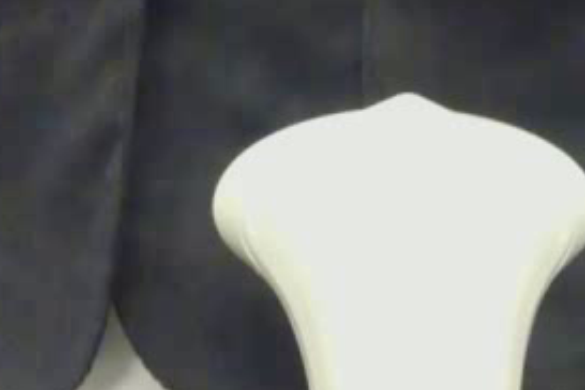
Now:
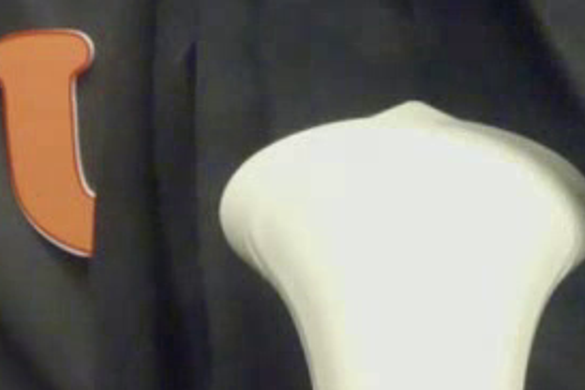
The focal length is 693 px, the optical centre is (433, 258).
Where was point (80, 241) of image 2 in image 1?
out of view
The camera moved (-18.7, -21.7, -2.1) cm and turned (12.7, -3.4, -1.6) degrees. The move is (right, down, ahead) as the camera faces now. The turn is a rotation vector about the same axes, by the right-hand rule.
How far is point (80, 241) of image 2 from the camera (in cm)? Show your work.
Same point in image 1: out of view, so can't triangulate
Depth by eye ~ 69.9 cm
